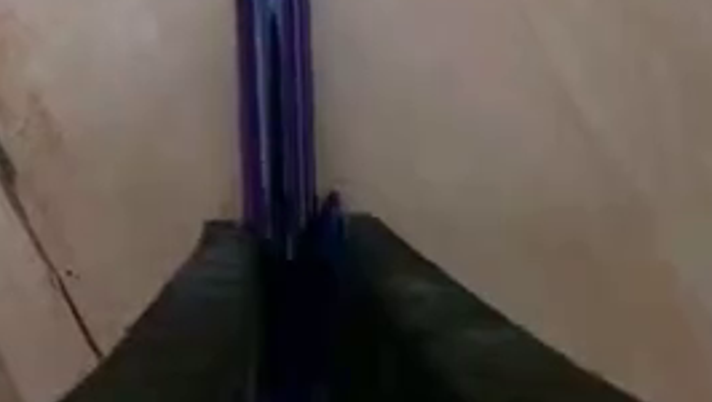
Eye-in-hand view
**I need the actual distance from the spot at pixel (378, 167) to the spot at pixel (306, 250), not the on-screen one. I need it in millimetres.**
11 mm

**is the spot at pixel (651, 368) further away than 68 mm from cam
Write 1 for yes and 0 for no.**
1

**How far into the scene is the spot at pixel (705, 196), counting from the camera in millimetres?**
101 mm

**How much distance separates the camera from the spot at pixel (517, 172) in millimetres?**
95 mm

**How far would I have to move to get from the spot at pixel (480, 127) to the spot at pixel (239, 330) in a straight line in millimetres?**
36 mm

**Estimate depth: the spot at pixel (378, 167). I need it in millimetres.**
92 mm

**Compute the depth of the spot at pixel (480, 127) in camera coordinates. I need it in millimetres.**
93 mm

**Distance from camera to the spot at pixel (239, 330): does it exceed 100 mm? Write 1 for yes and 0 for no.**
0

